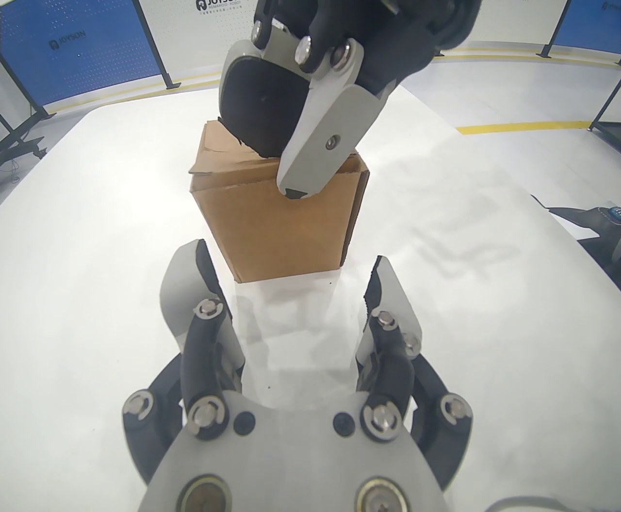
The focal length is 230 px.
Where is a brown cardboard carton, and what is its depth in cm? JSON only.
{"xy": [268, 235], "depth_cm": 14.3}
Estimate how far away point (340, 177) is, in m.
0.119
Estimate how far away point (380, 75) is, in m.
0.068
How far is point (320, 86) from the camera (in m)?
0.076
